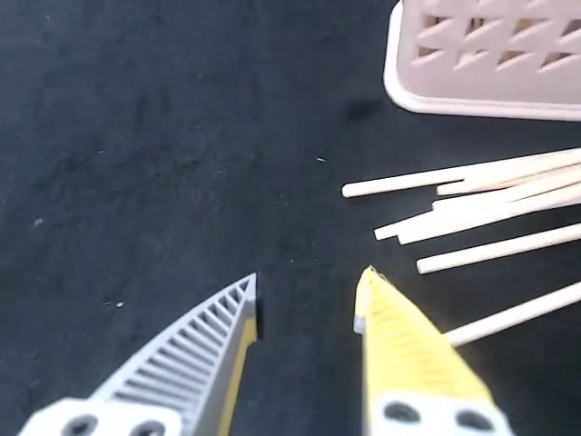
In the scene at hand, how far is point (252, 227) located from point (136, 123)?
8.4cm

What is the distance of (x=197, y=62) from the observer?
218 millimetres

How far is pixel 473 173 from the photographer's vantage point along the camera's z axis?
0.175 metres

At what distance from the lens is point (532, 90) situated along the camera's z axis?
0.169 meters

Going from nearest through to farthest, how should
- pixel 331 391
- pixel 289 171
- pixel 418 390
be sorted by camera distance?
pixel 418 390
pixel 331 391
pixel 289 171

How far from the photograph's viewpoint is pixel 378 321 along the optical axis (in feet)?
0.352

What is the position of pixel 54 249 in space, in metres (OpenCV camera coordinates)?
(-0.105, 0.017, 0.192)

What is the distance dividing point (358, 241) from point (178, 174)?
0.089 m

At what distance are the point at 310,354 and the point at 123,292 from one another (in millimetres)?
85

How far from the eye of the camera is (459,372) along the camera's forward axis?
0.086 meters

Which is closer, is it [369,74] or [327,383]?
[327,383]

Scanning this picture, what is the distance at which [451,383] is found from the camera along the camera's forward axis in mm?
83

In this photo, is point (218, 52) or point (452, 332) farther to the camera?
point (218, 52)

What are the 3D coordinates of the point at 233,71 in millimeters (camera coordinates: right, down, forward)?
(-24, -73, 212)

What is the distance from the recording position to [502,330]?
0.155m

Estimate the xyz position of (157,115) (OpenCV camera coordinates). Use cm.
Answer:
(-6.2, -4.9, 20.9)

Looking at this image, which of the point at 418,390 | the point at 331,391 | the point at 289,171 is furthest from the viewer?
the point at 289,171

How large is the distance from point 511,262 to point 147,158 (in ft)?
0.547

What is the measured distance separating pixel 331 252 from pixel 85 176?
0.411 ft

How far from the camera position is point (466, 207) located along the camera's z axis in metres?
0.170

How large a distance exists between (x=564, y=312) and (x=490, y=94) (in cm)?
9.2

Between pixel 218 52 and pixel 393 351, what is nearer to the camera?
pixel 393 351

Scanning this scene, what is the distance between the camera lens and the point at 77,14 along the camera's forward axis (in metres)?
0.242
